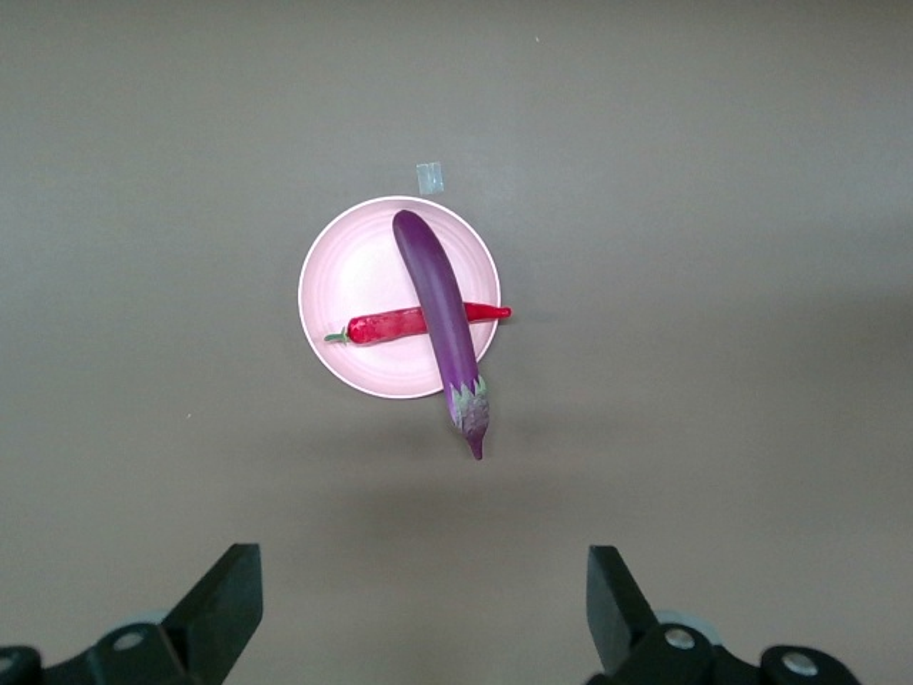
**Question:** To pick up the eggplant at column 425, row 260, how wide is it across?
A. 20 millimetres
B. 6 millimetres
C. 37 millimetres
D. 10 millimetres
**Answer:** C.

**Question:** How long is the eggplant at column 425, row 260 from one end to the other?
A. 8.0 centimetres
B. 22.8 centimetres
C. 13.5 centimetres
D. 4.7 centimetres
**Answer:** B.

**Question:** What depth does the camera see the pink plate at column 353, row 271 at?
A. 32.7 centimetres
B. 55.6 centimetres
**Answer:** B.

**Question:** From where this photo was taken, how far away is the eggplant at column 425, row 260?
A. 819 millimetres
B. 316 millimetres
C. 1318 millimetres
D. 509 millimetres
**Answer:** D.

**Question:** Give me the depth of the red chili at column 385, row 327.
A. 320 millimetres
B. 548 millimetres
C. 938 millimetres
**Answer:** B.

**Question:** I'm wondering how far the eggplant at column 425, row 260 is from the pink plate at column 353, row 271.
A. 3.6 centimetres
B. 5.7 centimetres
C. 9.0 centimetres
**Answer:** C.

